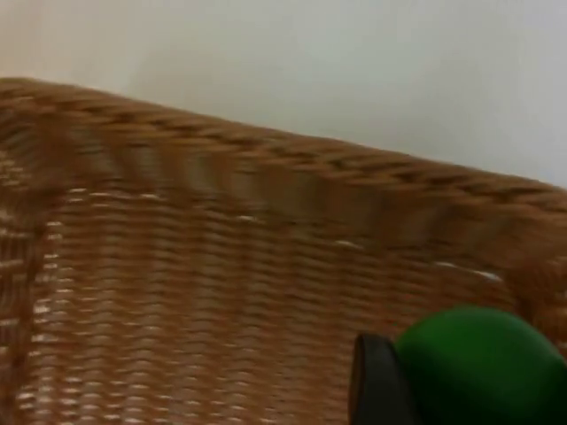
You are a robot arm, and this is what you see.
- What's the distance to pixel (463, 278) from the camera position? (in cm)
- The camera is 27.7 cm from pixel (463, 278).
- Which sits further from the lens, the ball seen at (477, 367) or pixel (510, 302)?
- Pixel (510, 302) lies farther out.
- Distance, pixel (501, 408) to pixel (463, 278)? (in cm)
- It's about 17.8 cm.
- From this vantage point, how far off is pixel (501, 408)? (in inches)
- Depth: 4.2 in.
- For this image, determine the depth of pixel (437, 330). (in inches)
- 4.7 in from the camera.
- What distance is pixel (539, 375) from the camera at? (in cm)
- The depth is 11.0 cm.
